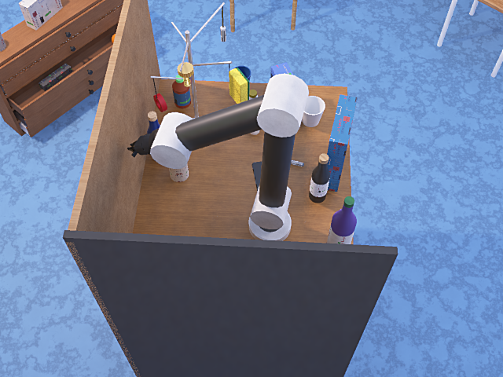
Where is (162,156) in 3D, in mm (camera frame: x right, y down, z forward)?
(-249, -89, 1734)

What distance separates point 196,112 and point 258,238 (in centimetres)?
51.3

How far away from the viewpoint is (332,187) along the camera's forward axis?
7.116 ft

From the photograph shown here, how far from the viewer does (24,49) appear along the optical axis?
312.4 centimetres

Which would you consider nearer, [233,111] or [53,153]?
[233,111]

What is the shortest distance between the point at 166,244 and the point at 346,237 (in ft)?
2.266

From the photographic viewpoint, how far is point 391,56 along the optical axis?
380.6 centimetres

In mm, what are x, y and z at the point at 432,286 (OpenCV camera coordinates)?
(869, 469, 2984)

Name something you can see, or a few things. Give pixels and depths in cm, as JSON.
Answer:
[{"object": "box", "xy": [339, 139], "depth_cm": 196.3}, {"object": "cup", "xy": [313, 111], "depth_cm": 236.0}]

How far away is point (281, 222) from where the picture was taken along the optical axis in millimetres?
1949

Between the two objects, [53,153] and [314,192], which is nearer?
[314,192]

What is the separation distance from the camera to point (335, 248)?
142.5 cm

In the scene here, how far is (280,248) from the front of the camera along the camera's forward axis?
142.5 centimetres

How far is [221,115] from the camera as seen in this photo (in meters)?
1.630

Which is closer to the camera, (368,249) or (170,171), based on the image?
(368,249)

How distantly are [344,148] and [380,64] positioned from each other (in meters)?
1.967

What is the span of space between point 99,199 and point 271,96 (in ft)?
1.771

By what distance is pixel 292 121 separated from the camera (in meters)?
1.525
